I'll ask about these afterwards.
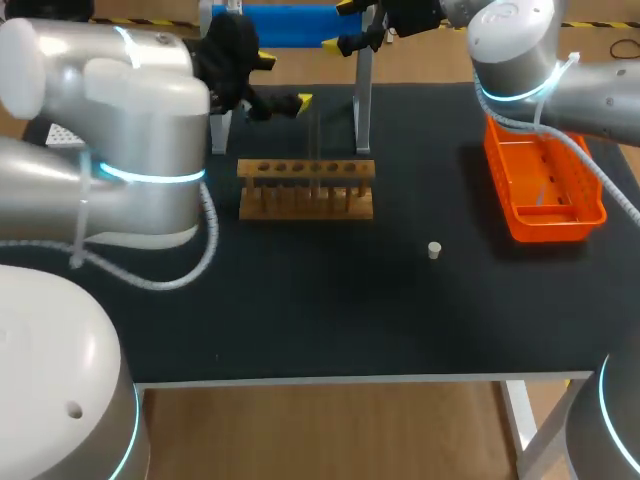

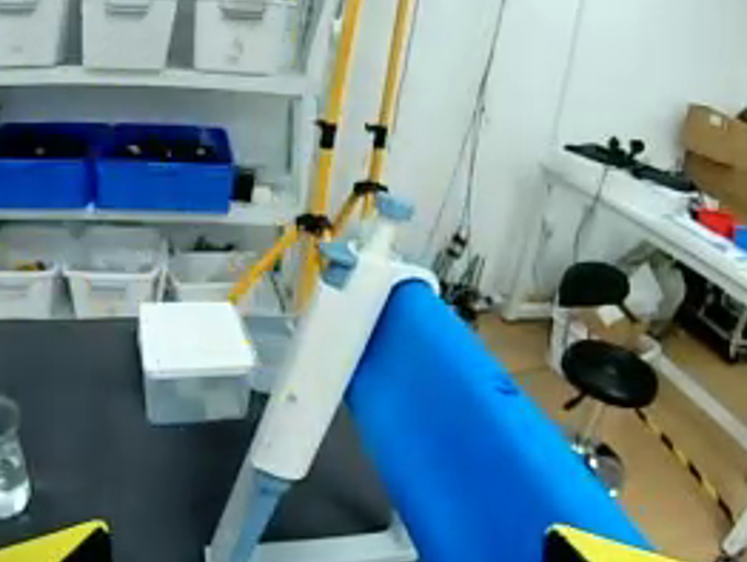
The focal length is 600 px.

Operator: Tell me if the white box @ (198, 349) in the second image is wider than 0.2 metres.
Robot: no
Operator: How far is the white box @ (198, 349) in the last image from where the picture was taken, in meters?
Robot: 0.563
